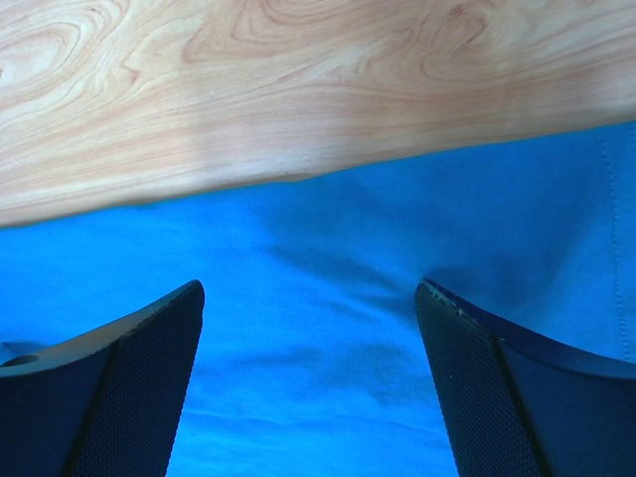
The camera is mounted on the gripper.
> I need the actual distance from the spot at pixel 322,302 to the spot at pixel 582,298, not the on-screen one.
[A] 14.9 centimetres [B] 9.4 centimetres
B
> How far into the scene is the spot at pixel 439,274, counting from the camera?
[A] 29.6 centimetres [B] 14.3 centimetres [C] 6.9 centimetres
B
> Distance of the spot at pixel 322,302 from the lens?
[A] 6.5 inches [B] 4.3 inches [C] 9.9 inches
A
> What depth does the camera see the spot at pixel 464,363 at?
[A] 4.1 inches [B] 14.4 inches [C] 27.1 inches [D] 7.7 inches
A
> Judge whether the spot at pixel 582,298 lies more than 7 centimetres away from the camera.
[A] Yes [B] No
A
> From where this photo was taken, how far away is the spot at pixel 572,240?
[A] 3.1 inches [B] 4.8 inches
B
